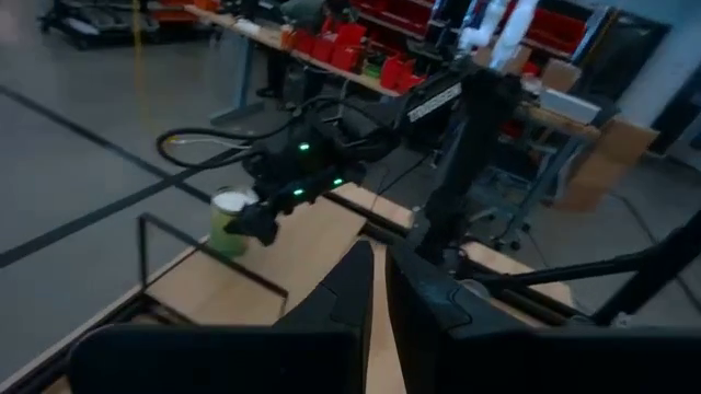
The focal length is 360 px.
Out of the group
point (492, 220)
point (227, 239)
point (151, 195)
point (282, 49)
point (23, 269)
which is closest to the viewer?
point (227, 239)

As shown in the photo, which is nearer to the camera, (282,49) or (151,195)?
(151,195)

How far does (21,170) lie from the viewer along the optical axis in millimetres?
1816

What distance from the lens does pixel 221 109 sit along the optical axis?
3.08m

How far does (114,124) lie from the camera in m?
2.42

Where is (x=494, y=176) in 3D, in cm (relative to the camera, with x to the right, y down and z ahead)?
(101.4, -16.8, 253.2)

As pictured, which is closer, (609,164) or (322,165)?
(322,165)

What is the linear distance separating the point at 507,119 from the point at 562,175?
87.73 inches

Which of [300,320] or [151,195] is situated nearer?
[300,320]

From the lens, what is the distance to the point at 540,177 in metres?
2.26

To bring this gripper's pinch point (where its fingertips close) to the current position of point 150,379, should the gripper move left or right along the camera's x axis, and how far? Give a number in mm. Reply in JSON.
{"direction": "left", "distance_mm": 31}

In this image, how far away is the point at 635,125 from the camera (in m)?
2.91

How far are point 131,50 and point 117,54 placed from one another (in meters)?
0.18

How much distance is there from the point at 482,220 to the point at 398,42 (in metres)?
2.27

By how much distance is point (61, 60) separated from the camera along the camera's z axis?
290.1cm

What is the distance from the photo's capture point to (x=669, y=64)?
354.5 cm

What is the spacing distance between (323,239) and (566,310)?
565 mm

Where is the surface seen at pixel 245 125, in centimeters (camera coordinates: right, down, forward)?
(-90.6, -63.6, 300.2)

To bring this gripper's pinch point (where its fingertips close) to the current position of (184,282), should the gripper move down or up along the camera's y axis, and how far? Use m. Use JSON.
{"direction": "down", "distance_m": 0.101}

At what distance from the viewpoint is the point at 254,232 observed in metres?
0.47

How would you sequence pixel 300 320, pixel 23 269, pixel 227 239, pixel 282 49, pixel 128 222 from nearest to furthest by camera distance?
pixel 300 320 < pixel 227 239 < pixel 23 269 < pixel 128 222 < pixel 282 49

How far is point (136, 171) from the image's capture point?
2081 mm

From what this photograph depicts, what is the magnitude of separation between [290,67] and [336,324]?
329.8 centimetres

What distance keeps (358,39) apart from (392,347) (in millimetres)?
2123

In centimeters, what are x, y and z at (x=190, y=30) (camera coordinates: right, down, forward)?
(-201.2, -210.6, 434.8)

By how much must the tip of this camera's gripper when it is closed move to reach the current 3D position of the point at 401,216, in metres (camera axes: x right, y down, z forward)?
(0.114, 0.021, 0.797)

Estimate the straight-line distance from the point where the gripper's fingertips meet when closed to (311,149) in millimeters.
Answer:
354
